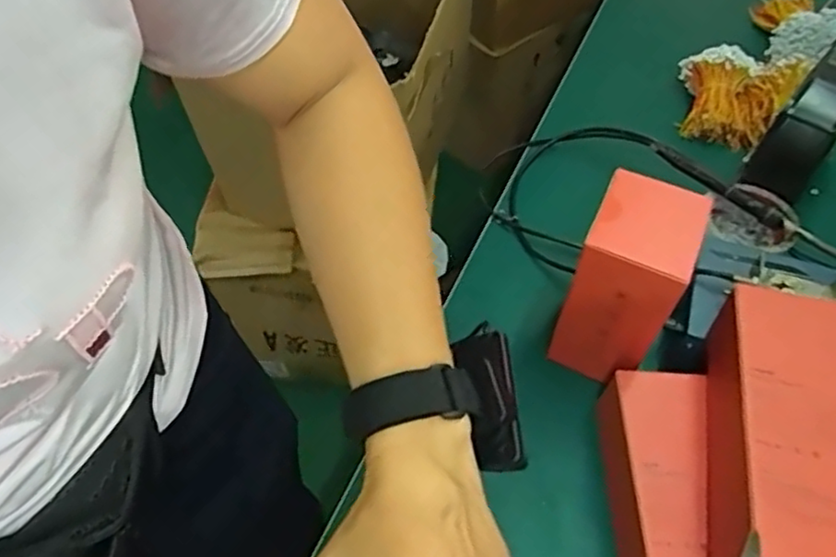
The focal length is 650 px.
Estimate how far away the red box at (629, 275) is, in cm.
54.4
